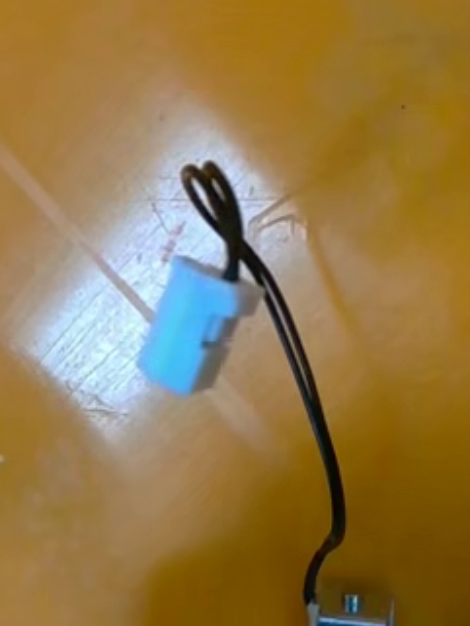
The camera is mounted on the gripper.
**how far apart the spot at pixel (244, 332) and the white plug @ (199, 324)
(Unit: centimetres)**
0.6 cm

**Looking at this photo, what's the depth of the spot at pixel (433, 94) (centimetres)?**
8.9 cm

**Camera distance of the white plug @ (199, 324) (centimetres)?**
10.0 cm

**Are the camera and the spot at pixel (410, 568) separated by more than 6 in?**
nope

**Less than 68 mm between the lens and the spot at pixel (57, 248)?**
nope

